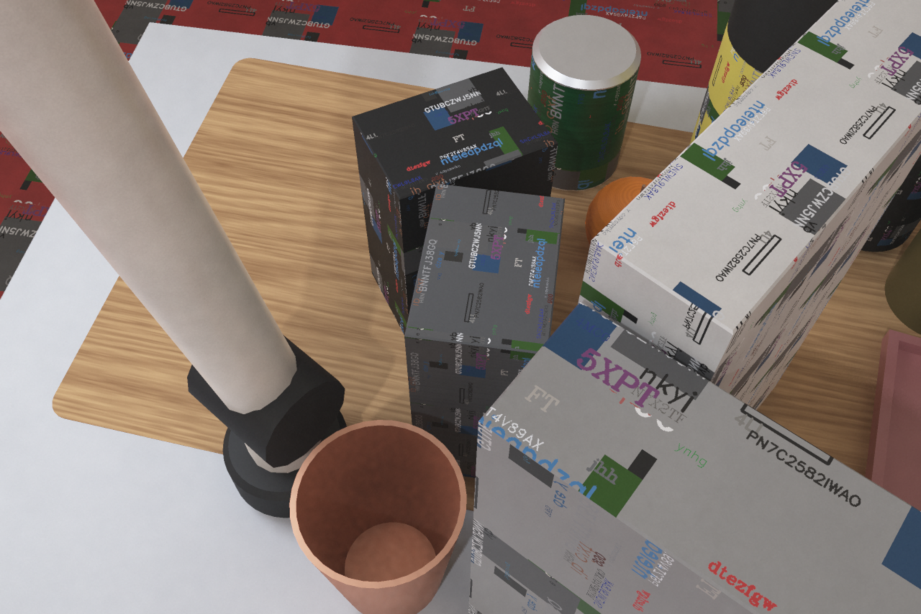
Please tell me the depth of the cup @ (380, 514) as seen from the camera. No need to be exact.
About 53 centimetres.
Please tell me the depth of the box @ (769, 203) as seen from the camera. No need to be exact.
About 29 centimetres.
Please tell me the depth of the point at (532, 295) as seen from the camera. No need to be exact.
About 44 centimetres.
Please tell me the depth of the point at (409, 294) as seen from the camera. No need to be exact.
About 56 centimetres.
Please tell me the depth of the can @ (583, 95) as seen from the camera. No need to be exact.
About 60 centimetres.
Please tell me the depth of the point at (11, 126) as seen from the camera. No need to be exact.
About 26 centimetres.
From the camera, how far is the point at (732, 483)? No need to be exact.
About 26 centimetres.
